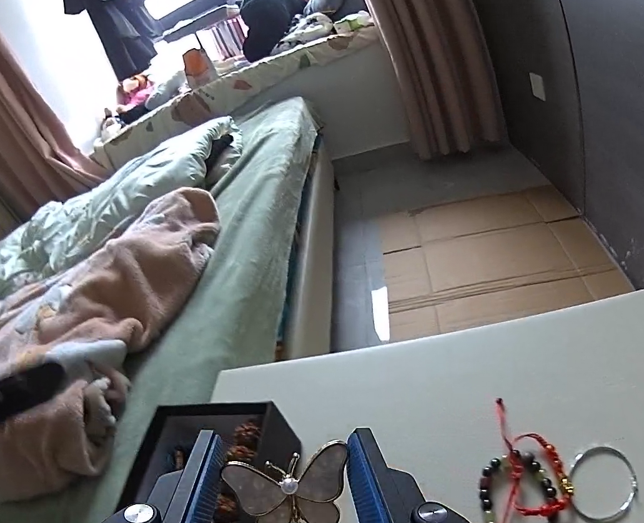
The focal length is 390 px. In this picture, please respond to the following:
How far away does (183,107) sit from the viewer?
162.9cm

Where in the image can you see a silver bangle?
[604, 485]

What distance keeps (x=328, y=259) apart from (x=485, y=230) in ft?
1.717

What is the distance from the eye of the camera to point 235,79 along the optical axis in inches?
61.34

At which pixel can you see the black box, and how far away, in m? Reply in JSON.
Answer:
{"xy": [270, 413], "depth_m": 0.231}

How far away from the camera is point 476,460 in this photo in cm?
21.4

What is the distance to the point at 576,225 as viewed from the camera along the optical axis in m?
1.026

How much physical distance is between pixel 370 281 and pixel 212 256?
64.6cm

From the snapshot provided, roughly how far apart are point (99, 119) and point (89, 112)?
87 millimetres

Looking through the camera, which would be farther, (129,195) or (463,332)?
(129,195)

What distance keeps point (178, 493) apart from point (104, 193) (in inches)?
40.92

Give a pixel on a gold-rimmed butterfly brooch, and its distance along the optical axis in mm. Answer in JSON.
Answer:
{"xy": [295, 492], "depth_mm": 106}

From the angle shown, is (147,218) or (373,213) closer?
(147,218)

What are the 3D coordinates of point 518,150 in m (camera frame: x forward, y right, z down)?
(1.518, 0.873, -0.530)

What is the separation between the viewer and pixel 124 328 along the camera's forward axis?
419mm

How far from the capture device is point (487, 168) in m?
1.464

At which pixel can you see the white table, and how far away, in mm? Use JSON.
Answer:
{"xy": [464, 376], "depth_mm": 271}

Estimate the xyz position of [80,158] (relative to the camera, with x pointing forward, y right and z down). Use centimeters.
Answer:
(172.6, -124.6, -62.1)

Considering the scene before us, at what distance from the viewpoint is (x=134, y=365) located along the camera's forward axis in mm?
421

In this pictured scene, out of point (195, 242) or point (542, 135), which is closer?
point (195, 242)

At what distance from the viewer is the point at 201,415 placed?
26.1cm
